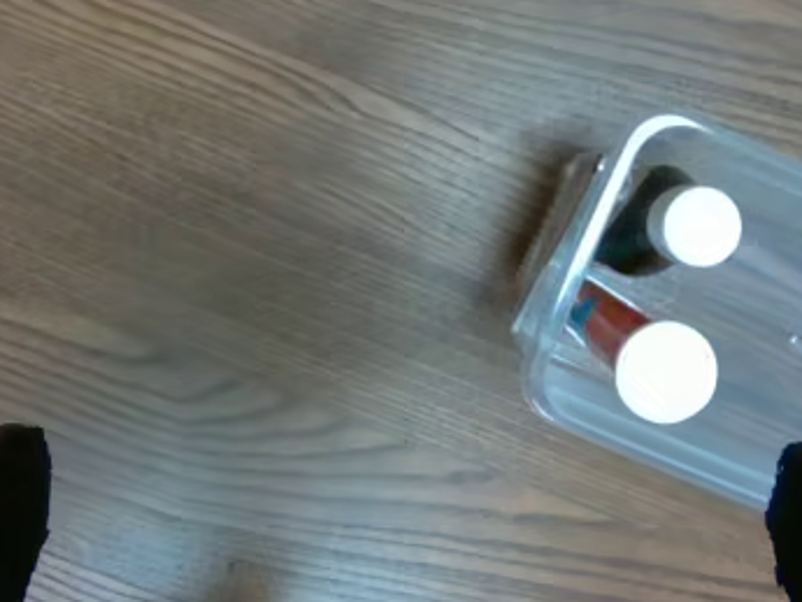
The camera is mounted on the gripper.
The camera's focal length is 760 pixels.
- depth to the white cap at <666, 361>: 25 cm.
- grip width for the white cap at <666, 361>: 3 cm.
